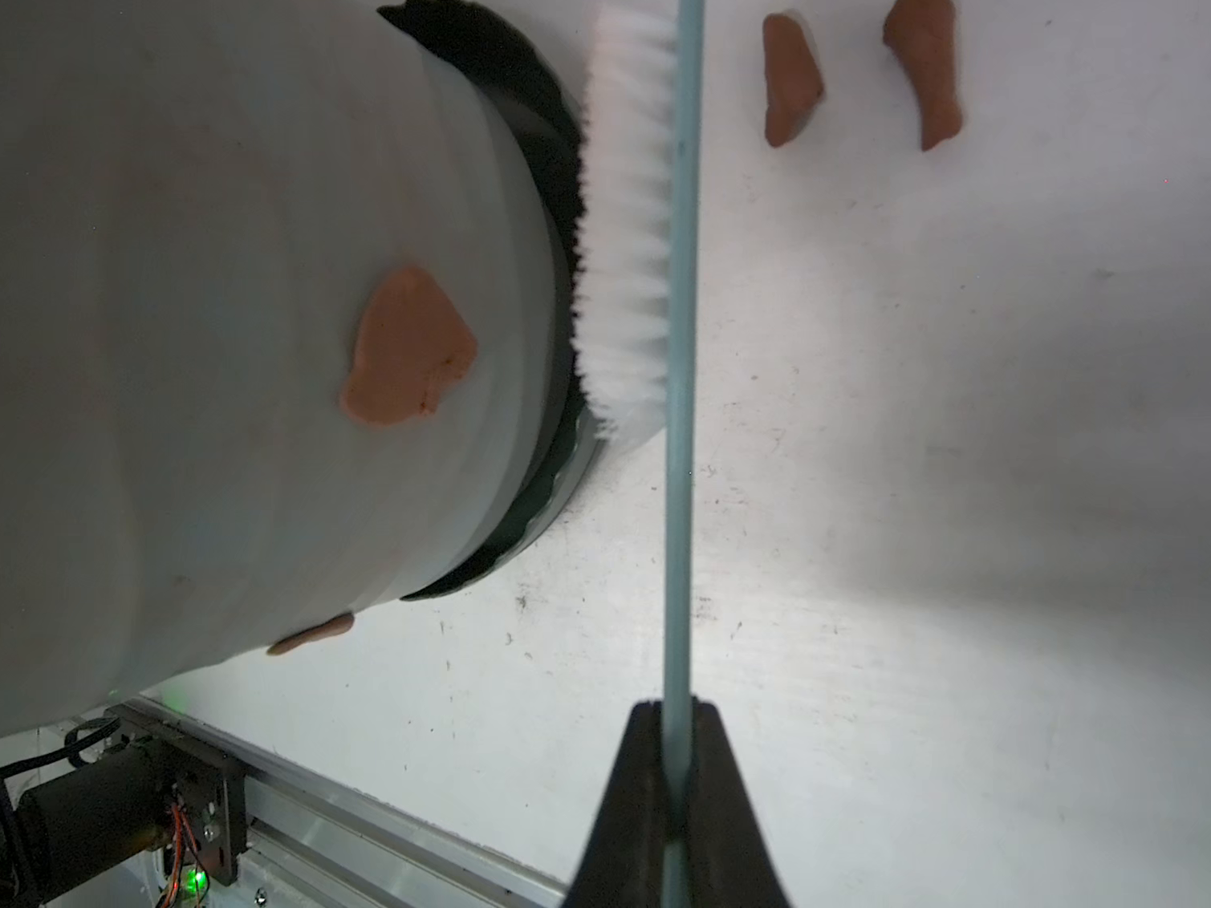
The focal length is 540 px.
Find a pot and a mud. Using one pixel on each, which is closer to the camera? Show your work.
Pot: pixel (138, 279), depth ≈ 9.4 cm
Mud: pixel (408, 349), depth ≈ 13.9 cm
Comparison: 9.4 < 13.9
Closer to the camera: pot
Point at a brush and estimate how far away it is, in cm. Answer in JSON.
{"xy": [681, 445], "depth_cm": 7.8}
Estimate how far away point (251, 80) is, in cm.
11.2
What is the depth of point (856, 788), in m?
0.159
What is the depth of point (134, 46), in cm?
9.6
